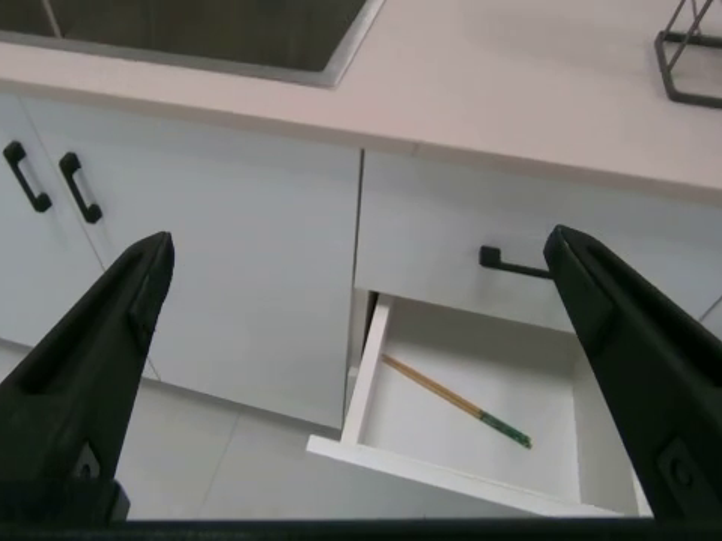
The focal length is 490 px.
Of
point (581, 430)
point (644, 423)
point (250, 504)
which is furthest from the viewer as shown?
point (250, 504)

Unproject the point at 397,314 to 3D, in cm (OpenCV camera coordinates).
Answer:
(5.8, 7.3, 81.8)

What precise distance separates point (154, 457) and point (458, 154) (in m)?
0.89

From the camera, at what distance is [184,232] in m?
0.62

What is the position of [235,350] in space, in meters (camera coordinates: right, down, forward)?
(-0.212, 0.135, 0.808)

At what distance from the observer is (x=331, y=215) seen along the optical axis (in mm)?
550

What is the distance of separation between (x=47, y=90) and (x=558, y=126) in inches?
20.27

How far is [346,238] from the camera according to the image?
0.57 metres

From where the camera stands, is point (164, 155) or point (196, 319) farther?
point (196, 319)

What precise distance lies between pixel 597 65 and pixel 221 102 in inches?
16.69

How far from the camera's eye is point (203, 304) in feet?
2.40

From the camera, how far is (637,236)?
0.50m

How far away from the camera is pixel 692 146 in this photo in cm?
46.4

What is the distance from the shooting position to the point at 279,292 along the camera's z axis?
67.2cm

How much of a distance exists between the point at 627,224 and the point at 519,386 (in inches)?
13.78

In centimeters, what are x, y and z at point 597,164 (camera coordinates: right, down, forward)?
(20.2, -9.1, 43.6)

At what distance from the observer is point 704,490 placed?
0.264ft

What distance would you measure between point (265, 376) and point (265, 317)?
174 millimetres

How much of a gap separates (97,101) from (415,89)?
1.075ft

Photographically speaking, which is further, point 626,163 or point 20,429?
point 626,163

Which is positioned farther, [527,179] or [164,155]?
[164,155]

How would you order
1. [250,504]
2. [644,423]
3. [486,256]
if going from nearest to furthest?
[644,423], [486,256], [250,504]

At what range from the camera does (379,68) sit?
0.55 meters
